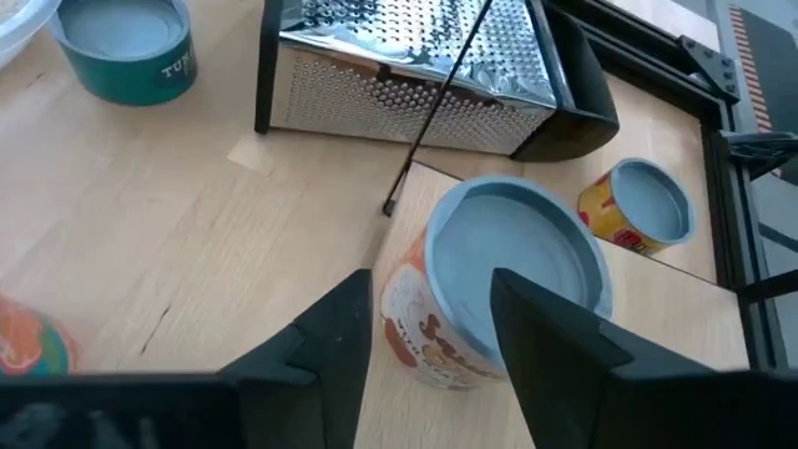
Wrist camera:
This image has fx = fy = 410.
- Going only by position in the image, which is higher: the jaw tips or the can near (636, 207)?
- The can near (636, 207) is higher in the image.
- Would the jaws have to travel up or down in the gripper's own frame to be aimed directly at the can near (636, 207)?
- Shift down.
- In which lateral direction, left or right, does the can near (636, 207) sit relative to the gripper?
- Right, as far as I can tell.
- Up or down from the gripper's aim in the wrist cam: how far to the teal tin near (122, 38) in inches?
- Approximately 2.8 inches up.
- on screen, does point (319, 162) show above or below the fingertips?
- In the picture, point (319, 162) is above the fingertips.
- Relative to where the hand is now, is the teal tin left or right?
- Left, I think.
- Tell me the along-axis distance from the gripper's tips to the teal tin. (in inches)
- I'd say 5.3 inches.
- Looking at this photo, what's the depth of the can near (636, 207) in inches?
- Roughly 10.2 inches from the viewpoint.
